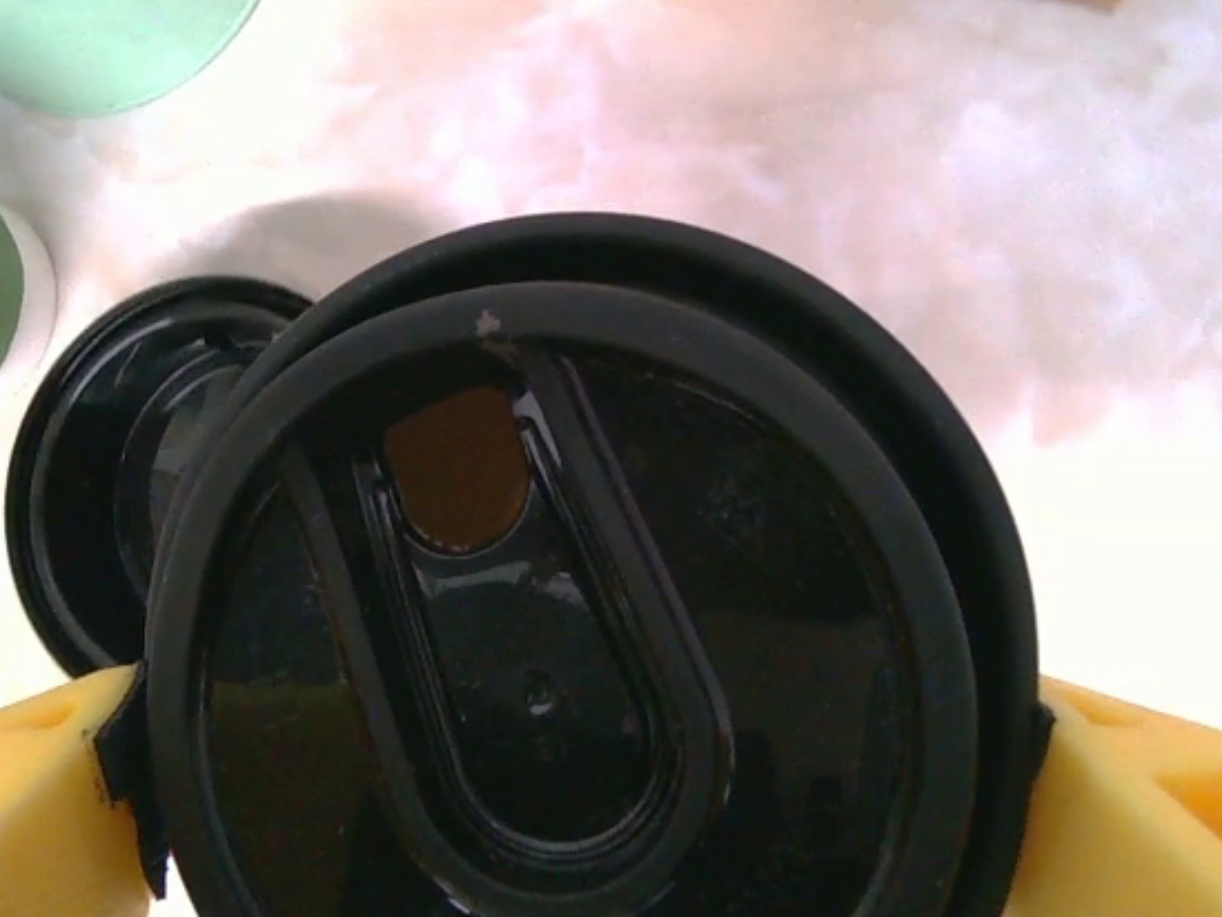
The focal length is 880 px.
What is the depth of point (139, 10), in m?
0.198
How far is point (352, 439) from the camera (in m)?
0.078
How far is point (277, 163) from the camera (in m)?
0.217
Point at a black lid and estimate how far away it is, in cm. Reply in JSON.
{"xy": [119, 415], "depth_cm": 18.8}
